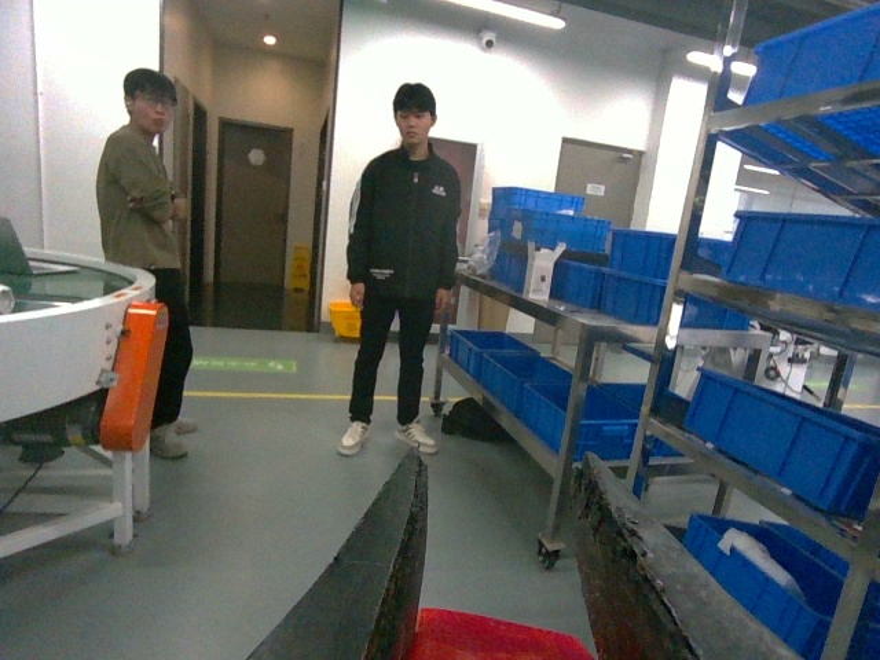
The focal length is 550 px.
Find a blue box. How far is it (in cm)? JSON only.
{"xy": [820, 453], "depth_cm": 114.7}
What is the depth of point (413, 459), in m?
0.09
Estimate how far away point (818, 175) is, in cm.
150.0
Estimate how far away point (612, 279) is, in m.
2.12
